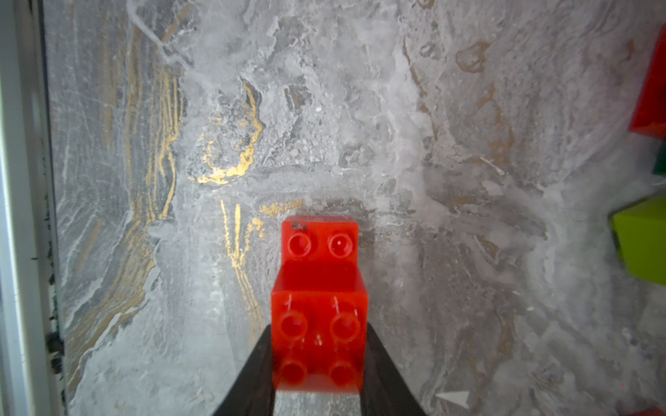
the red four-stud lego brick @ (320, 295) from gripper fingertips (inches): 1
